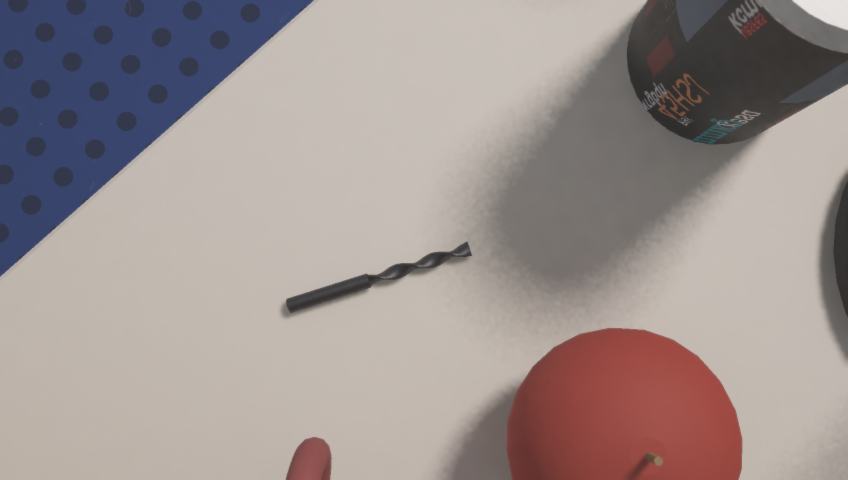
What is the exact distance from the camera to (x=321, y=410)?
1.117ft

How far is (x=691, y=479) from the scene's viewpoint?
27.5 centimetres

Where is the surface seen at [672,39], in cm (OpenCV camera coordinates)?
(7.9, -6.3, 29.7)

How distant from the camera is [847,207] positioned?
13.45 inches

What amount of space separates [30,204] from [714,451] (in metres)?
1.085

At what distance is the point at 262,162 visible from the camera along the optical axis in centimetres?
34.9

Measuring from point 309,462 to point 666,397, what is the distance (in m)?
0.106

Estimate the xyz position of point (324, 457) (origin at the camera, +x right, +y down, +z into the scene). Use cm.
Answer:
(-2.9, 6.3, 27.3)

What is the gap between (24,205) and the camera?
3.892ft

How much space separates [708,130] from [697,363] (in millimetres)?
87

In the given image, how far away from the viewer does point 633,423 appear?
0.902 ft

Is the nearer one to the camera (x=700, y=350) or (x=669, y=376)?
(x=669, y=376)

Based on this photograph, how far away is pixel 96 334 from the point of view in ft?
1.119

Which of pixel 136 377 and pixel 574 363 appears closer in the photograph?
pixel 574 363

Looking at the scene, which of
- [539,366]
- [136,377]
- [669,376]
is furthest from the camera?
[136,377]

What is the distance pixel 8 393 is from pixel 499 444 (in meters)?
0.178

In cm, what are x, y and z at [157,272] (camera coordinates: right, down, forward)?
(-9.8, 1.2, 34.4)

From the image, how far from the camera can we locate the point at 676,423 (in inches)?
10.85

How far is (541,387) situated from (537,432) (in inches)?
0.57

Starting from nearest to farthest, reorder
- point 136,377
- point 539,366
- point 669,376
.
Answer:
point 669,376
point 539,366
point 136,377

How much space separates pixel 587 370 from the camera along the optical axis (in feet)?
0.939

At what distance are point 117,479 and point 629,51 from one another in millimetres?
242
